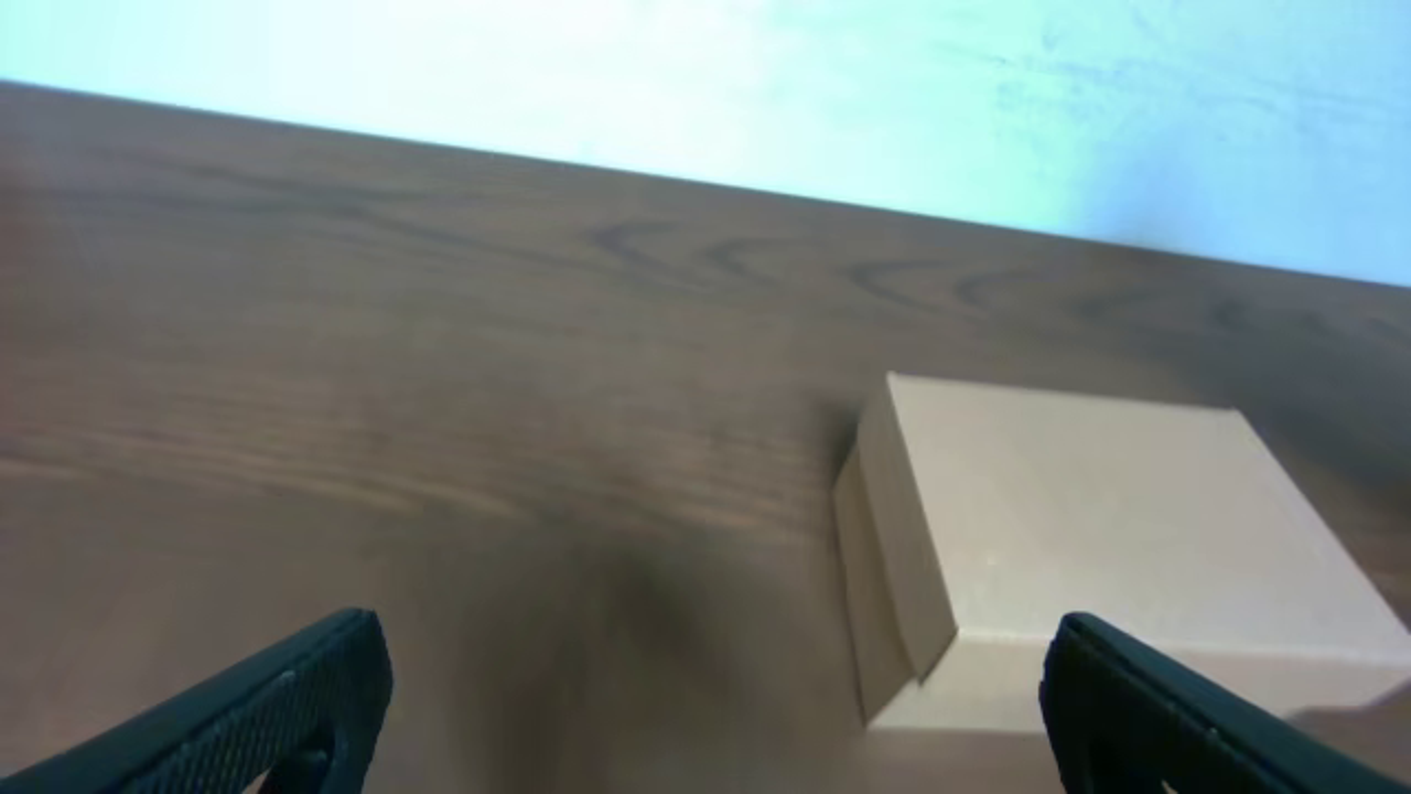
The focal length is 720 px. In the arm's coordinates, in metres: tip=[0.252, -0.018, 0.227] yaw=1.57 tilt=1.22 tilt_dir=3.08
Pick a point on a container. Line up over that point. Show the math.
Container: at (1103, 530)
Going straight down, the gripper lands: below the picture
Error right in the picture ≈ 0.185 m
Error up in the picture ≈ 0.122 m
Picture right, in the arm's axes = (cos(yaw), sin(yaw)) = (cos(1.57), sin(1.57)) = (0.001, 1.000)
Picture up, in the arm's axes = (-sin(yaw), cos(yaw)) = (-1.000, 0.001)
Move = error right * picture right + error up * picture up = 0.185 * (0.001, 1.000) + 0.122 * (-1.000, 0.001) = (-0.122, 0.185) m
New position = tip + move = (0.252, -0.018) + (-0.122, 0.185) = (0.130, 0.167) m
Distance to move = sqrt((-0.122)^2 + 0.185^2) = 0.222 m
Already lined up (within 0.02 m)? 0.222 >= 0.02, so no
